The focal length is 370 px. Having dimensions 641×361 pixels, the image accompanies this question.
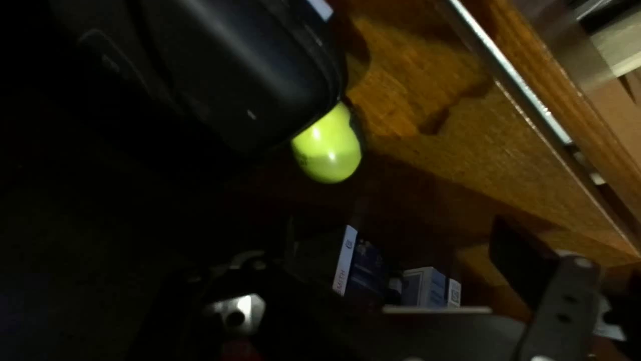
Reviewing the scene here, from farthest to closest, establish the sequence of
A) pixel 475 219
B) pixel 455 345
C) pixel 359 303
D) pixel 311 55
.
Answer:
pixel 359 303
pixel 475 219
pixel 311 55
pixel 455 345

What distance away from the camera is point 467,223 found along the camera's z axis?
0.773ft

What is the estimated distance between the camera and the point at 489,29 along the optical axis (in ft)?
0.521

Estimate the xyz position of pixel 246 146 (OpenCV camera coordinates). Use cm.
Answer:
(-2.9, -1.4, 14.2)

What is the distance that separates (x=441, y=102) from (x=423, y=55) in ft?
0.085

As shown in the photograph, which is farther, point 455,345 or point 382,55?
point 382,55

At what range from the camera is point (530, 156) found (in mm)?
185

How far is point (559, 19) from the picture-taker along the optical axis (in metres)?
0.209

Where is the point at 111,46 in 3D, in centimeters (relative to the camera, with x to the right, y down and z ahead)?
(-7.1, -4.6, 12.4)

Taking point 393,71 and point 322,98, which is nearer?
point 322,98

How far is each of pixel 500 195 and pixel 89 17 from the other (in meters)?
0.208

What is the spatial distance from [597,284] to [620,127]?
136mm

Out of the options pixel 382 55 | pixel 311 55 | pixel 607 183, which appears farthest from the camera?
pixel 607 183

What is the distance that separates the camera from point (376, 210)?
0.255 metres

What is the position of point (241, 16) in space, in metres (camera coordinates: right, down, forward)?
(-0.024, -0.049, 0.109)

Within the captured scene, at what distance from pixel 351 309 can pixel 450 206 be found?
0.528 ft

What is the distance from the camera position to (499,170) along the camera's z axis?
0.647 feet

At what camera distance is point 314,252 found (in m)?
0.280

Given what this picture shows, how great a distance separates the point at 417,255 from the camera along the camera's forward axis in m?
0.280

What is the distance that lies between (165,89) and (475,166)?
15.8cm

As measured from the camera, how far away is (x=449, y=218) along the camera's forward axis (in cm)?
23.8

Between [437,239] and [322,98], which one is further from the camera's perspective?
[437,239]
